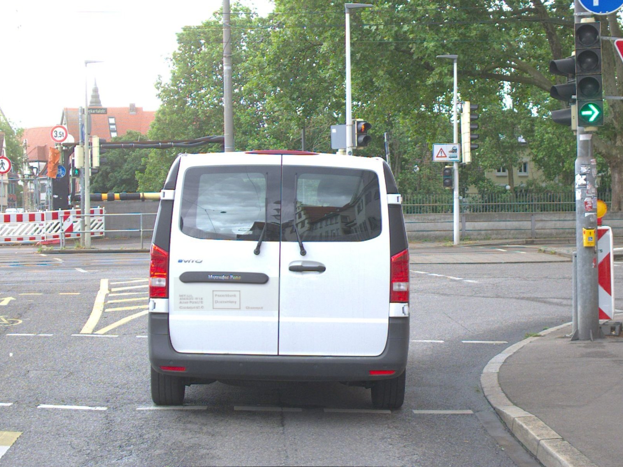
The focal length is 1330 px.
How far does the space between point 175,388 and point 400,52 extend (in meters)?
32.5

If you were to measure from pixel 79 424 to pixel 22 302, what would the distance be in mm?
9603

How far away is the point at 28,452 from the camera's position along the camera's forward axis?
8.01m

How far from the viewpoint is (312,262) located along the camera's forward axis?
345 inches

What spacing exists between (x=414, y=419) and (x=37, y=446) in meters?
2.49

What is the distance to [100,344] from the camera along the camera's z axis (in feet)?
44.5

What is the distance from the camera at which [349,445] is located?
27.7 feet

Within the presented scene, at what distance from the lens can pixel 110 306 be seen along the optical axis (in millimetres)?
17806

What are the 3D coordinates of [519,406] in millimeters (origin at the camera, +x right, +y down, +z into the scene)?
(1545, 1277, 9942)

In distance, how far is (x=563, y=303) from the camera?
1953 centimetres

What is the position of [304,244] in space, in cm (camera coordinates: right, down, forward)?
(-5, 7, 888)

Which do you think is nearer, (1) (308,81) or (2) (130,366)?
(2) (130,366)

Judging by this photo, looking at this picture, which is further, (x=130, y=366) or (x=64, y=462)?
(x=130, y=366)

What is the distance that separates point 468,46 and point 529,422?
3087 cm

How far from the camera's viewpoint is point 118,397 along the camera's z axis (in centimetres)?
1040

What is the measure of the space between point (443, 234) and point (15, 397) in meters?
29.2

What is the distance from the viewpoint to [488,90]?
149 feet

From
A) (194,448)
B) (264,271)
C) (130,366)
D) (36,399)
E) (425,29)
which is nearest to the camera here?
(194,448)

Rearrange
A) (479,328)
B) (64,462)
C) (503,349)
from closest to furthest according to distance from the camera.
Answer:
(64,462) < (503,349) < (479,328)

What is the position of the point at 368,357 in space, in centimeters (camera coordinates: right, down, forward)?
(38, 81, 881)

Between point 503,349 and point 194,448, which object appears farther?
point 503,349

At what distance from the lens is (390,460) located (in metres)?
8.01

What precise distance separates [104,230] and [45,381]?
2604cm
